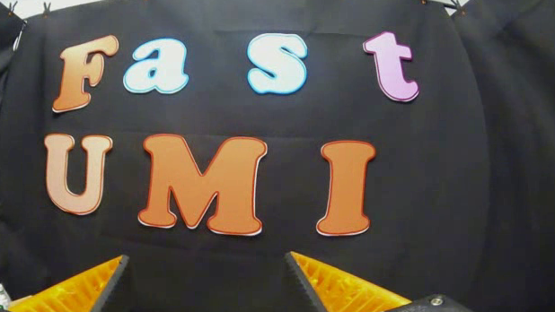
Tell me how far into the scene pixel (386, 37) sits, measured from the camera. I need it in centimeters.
Approx. 87.7 cm
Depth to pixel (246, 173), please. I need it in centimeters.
Approx. 75.3 cm
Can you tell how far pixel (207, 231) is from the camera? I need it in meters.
Approx. 0.720 m
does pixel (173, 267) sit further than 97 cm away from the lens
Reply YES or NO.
NO
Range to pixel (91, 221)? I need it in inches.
Approx. 28.2 in
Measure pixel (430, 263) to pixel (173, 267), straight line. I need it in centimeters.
Approx. 72.6 cm
